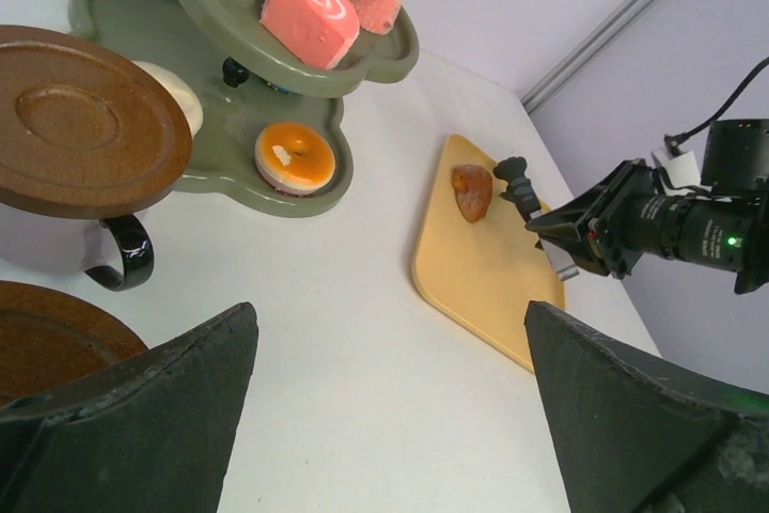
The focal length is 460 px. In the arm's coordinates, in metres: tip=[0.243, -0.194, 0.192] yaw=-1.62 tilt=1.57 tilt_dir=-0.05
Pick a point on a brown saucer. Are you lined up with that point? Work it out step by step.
Brown saucer: at (68, 141)
Going straight down, the gripper lands at: (206, 454)
Error right in the picture ≈ -0.121 m
Error up in the picture ≈ 0.097 m
Picture right, in the arm's axes = (cos(yaw), sin(yaw)) = (cos(-1.62), sin(-1.62)) = (-0.049, -0.999)
Picture up, in the arm's axes = (-sin(yaw), cos(yaw)) = (0.999, -0.049)
Move = error right × picture right + error up × picture up = -0.121 × (-0.049, -0.999) + 0.097 × (0.999, -0.049) = (0.103, 0.116) m
Target = tip + move = (0.243, -0.194) + (0.103, 0.116) = (0.346, -0.078) m
Length of the move = √(0.103² + 0.116²) = 0.155 m
Lined up (within 0.02 m)? 0.155 ≥ 0.02, so no
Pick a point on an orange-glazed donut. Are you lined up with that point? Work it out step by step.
Orange-glazed donut: at (295, 155)
Going straight down, the gripper lands at: (206, 454)
Error right in the picture ≈ 0.002 m
Error up in the picture ≈ 0.236 m
Picture right, in the arm's axes = (cos(yaw), sin(yaw)) = (cos(-1.62), sin(-1.62)) = (-0.049, -0.999)
Picture up, in the arm's axes = (-sin(yaw), cos(yaw)) = (0.999, -0.049)
Move = error right × picture right + error up × picture up = 0.002 × (-0.049, -0.999) + 0.236 × (0.999, -0.049) = (0.236, -0.014) m
Target = tip + move = (0.243, -0.194) + (0.236, -0.014) = (0.479, -0.208) m
Length of the move = √(0.236² + (-0.014)²) = 0.236 m
Lined up (within 0.02 m)? 0.236 ≥ 0.02, so no
